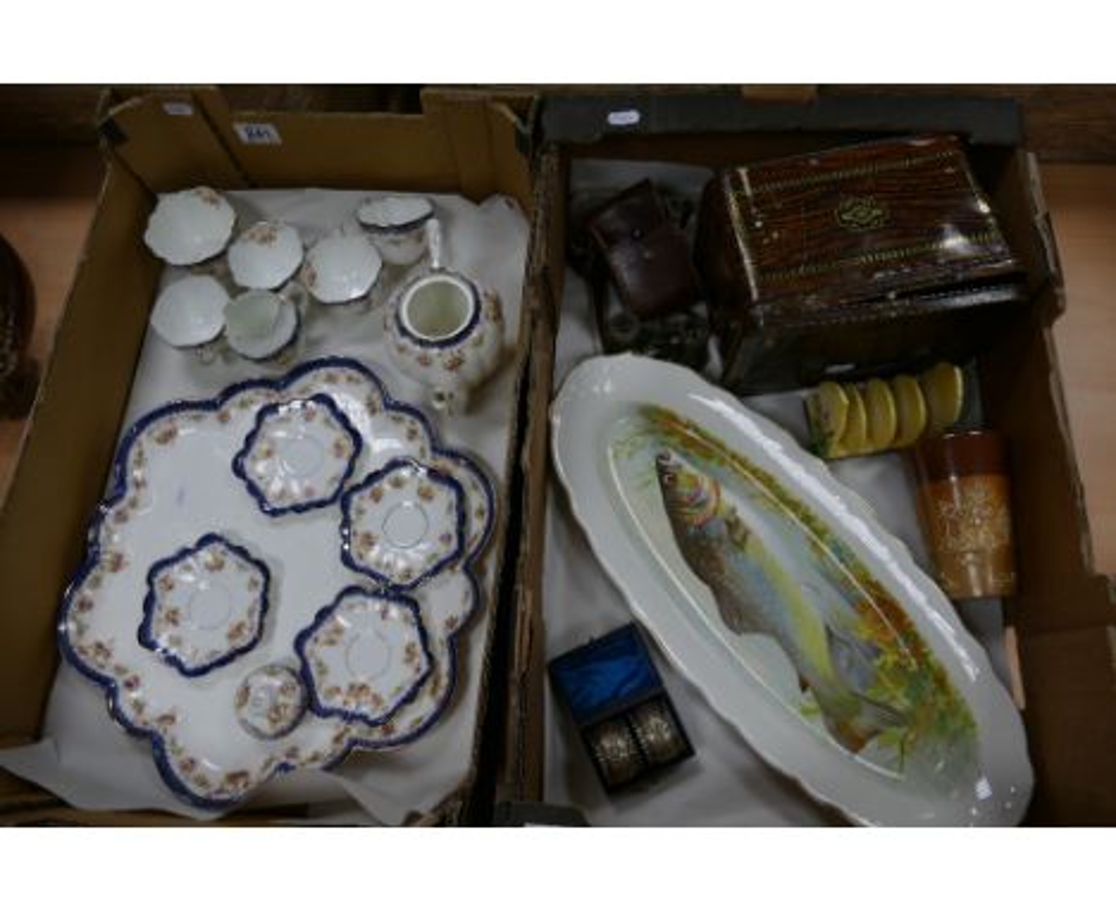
1. Before I do anything, I need to know how wide the oval fish platter seen at (785, 599) is.
Options: 12 centimetres | 22 centimetres
22 centimetres
2. Does the blue rimmed scalloped plate seen at (294, 559) stretch wider than 30 centimetres?
Options: No | Yes
Yes
3. Sanity check: how long is the oval fish platter seen at (785, 599) really?
Options: 13 centimetres | 58 centimetres | 27 centimetres
58 centimetres
4. Straight-line distance, the blue rimmed scalloped plate seen at (294, 559) to the oval fish platter seen at (785, 599)?
Options: 46 centimetres | 88 centimetres
46 centimetres
5. the depth at the blue rimmed scalloped plate seen at (294, 559)?
Options: 121 centimetres | 77 centimetres
121 centimetres
6. Give the depth of the oval fish platter seen at (785, 599) relative to the camera.
Options: 64 centimetres | 122 centimetres | 443 centimetres | 232 centimetres
122 centimetres
